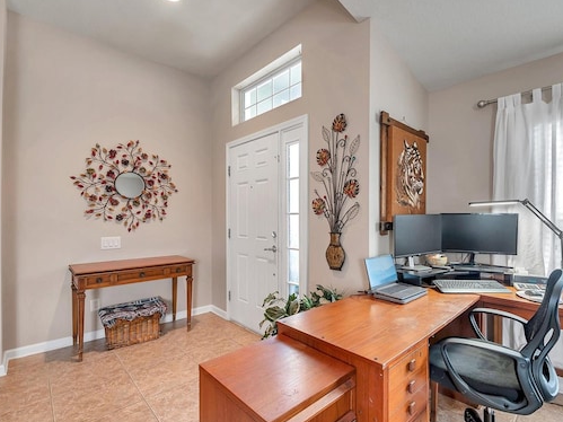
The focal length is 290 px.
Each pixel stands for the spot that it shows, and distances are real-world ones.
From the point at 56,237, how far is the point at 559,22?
445cm

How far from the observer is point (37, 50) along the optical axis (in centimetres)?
296

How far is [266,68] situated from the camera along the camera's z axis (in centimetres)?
306

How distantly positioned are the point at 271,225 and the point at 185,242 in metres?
1.36

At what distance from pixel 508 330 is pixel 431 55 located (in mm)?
2310

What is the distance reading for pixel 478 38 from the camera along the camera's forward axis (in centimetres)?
204

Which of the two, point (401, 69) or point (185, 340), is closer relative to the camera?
point (401, 69)

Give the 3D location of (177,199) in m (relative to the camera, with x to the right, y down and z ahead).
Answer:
(-1.25, -0.14, 3.67)

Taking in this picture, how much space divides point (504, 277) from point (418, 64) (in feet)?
6.08

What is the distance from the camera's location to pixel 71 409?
2034mm

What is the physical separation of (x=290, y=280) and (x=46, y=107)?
9.33 feet

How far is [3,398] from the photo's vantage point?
2179mm

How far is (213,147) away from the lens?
3922 millimetres

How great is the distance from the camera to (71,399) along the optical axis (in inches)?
84.0

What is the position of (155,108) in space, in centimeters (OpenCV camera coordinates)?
(-145, -118, 355)

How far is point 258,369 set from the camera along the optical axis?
109cm

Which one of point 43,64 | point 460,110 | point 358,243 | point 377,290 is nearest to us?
point 377,290

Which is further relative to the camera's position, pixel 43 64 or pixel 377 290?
pixel 43 64

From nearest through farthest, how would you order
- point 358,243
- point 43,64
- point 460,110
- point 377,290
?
point 377,290 < point 358,243 < point 460,110 < point 43,64

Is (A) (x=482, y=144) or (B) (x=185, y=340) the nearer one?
(A) (x=482, y=144)

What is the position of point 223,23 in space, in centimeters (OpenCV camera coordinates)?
(-52, -175, 280)

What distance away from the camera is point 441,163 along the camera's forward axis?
262 centimetres

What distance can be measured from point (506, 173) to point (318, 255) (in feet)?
5.45
